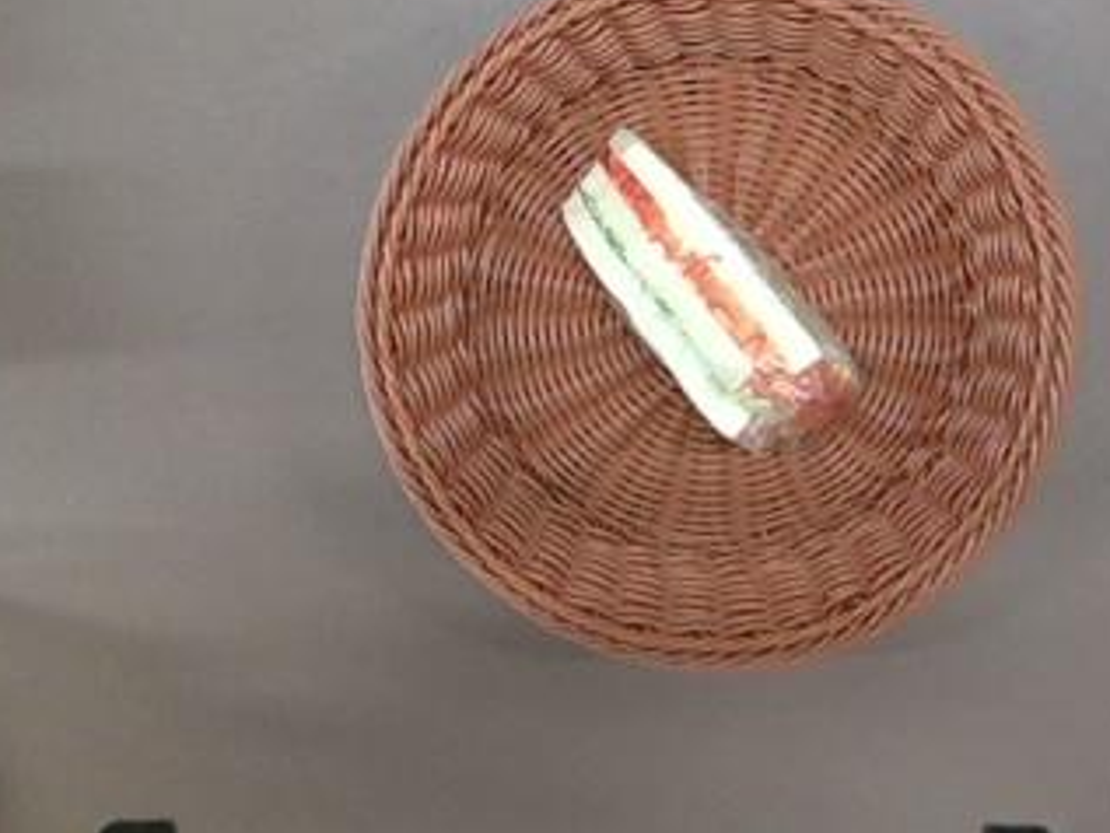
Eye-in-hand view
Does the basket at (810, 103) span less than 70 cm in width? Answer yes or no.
Yes
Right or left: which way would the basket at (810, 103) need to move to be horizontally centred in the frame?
Left
